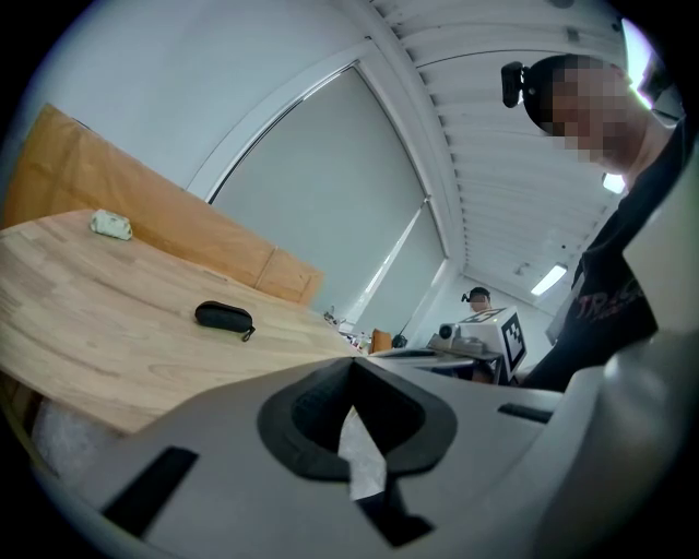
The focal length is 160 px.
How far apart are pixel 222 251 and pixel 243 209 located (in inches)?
12.32

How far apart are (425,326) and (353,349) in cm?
279.8

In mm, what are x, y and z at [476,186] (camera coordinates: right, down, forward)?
(1651, -1190, 1668)

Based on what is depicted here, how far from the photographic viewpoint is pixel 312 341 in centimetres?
67.5

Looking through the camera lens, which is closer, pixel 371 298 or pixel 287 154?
pixel 287 154

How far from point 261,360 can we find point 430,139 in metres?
2.208

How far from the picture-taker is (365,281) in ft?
5.804

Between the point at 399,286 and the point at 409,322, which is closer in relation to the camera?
the point at 399,286

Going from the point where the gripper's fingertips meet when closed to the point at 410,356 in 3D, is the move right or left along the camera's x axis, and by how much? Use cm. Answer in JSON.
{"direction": "right", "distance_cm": 6.4}

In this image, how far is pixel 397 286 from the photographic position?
7.366 ft

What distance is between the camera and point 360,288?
1.761 meters

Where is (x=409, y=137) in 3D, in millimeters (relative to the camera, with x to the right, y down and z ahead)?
(601, -1432, 1322)

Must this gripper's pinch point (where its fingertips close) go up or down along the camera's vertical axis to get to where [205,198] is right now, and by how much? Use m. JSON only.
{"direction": "up", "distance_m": 0.410}

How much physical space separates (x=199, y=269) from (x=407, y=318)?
3042 mm

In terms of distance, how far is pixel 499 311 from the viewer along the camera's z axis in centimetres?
15.6

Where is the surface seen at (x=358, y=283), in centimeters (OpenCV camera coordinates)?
(9.1, 6.4, 170.8)

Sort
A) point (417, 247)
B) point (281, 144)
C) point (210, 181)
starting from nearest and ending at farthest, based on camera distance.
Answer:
point (210, 181) → point (281, 144) → point (417, 247)

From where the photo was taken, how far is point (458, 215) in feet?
7.534

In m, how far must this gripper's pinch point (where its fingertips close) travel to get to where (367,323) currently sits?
2.086

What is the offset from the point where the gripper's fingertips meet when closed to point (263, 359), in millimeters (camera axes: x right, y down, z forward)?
(-239, 168, 275)

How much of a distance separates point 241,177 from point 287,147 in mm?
334

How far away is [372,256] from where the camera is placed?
1.707 metres

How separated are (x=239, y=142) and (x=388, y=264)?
1.744m

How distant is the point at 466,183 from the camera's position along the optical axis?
1742mm

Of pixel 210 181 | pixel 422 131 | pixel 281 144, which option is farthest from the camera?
pixel 422 131

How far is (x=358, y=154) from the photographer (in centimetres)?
114.9

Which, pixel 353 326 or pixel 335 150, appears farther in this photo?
pixel 353 326
